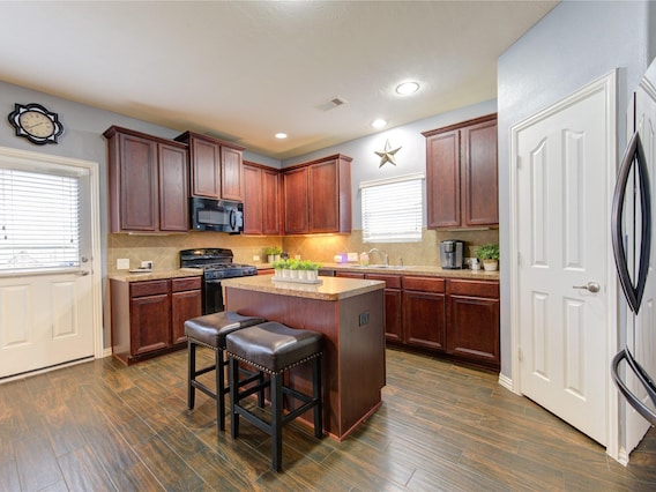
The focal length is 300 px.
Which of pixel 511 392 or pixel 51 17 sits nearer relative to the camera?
pixel 51 17

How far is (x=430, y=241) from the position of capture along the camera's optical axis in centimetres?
397

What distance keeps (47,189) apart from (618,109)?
470cm

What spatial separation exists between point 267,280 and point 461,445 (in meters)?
1.74

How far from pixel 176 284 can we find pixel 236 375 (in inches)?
76.0

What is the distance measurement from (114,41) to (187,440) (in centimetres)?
292

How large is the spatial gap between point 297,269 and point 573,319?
1876 mm

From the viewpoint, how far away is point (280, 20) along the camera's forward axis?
2.14 m

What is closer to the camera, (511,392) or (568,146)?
(568,146)

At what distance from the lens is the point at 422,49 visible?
2536mm

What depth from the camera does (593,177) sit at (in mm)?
1914

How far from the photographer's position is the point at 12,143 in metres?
2.77

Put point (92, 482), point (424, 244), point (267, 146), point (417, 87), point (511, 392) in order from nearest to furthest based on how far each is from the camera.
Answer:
point (92, 482), point (511, 392), point (417, 87), point (424, 244), point (267, 146)

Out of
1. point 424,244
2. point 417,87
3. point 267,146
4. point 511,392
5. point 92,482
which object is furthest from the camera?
point 267,146

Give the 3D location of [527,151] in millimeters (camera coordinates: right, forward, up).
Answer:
(1511, 2387, 717)

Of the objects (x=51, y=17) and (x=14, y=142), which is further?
(x=14, y=142)

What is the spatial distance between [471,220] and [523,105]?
46.0 inches

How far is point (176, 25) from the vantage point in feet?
7.01

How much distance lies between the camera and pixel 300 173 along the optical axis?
4.95m

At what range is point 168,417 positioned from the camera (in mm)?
2139

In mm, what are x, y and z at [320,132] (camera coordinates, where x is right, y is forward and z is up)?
(-117, 4367, 1636)

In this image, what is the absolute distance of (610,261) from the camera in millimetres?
1818

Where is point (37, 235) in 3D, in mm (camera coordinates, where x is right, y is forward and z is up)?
(-2950, 2943, 111)
